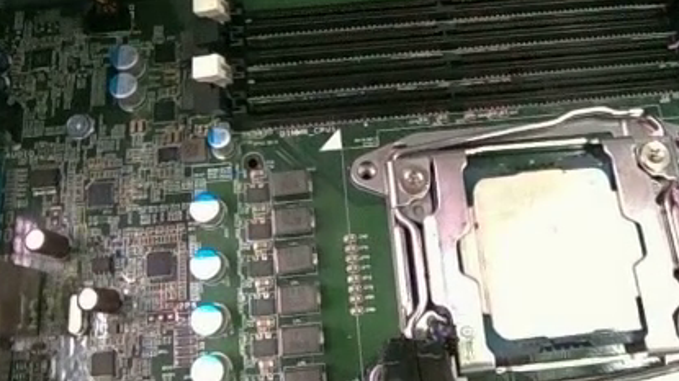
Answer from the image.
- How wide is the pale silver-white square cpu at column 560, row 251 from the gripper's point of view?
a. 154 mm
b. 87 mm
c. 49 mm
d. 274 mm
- c. 49 mm
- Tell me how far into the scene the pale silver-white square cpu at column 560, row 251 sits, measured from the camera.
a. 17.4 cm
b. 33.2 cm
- a. 17.4 cm
